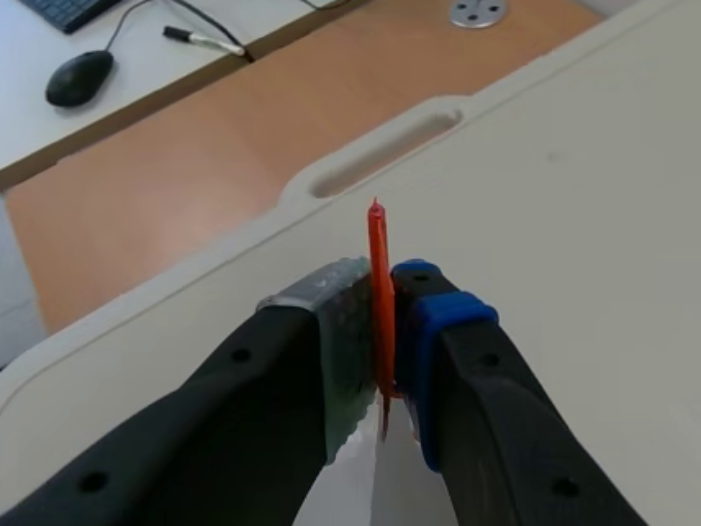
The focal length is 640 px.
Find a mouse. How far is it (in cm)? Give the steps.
Pixel: (74, 84)
Endpoints: (53, 106), (108, 51)
Size in the image = √((108 - 53)² + (106 - 51)²) = 78 px
True size ≈ 9.9 cm
Depth = focal length × true size / size in the image = 640 × 9.9 / 78 = 81.2 cm
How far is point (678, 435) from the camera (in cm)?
26.0
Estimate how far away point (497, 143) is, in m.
0.364
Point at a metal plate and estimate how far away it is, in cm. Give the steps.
Pixel: (472, 12)
Endpoints: (451, 10), (506, 10)
Size in the image = 506 - 451 = 55 px
True size ≈ 7.0 cm
Depth = focal length × true size / size in the image = 640 × 7.0 / 55 = 81.5 cm
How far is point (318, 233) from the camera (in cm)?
34.3
